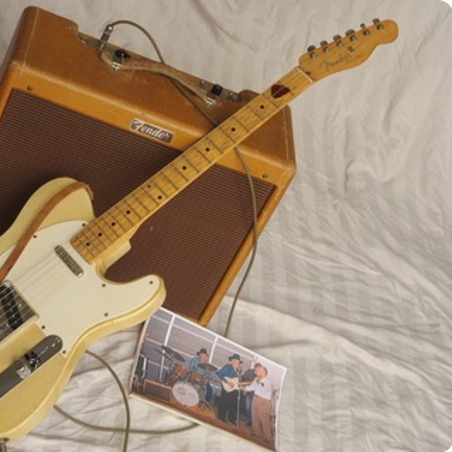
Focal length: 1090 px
For the white pickguard, the width is 0.7 ft.
The guitar headstock appears at a camera distance of 6.0 ft.
A straight line from the electric guitar at x=67, y=276 to the tweed amplifier at x=117, y=157 would be 0.7 ft long.
In camera coordinates, the white pickguard has a depth of 5.8 ft.
